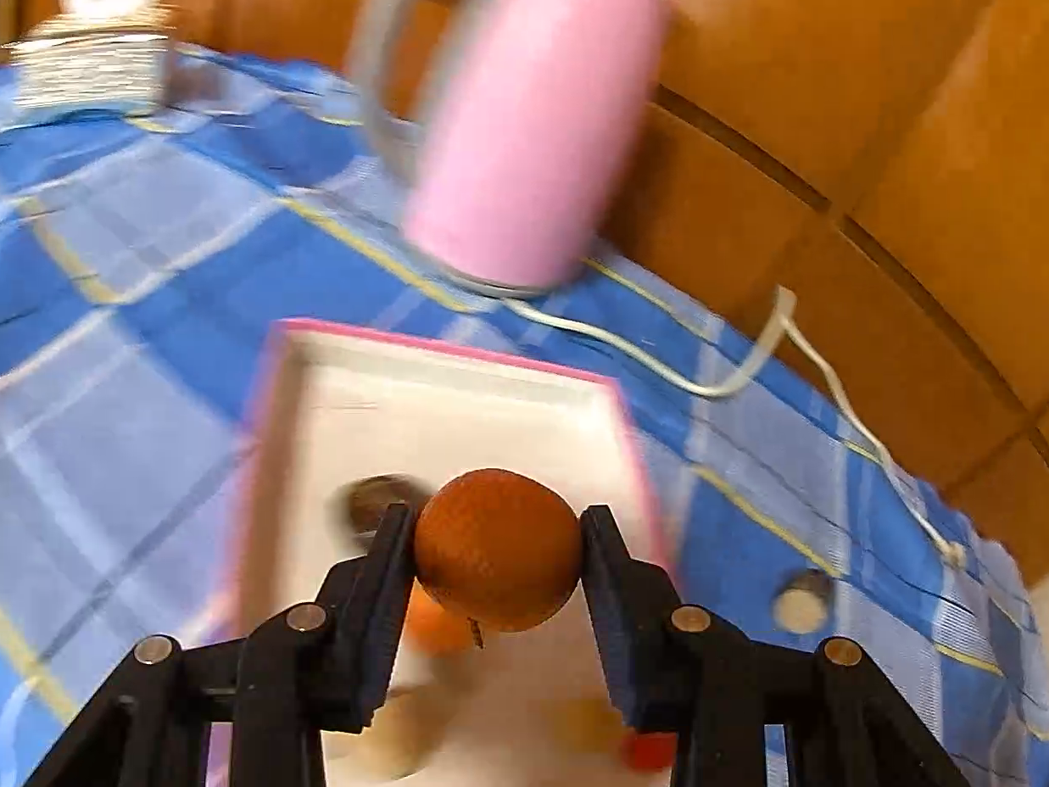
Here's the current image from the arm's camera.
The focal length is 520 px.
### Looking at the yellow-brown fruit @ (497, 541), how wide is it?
36 mm

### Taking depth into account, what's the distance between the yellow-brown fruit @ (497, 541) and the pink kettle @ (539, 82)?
249 mm

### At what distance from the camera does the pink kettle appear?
253 mm

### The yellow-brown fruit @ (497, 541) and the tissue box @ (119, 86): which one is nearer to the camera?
The yellow-brown fruit

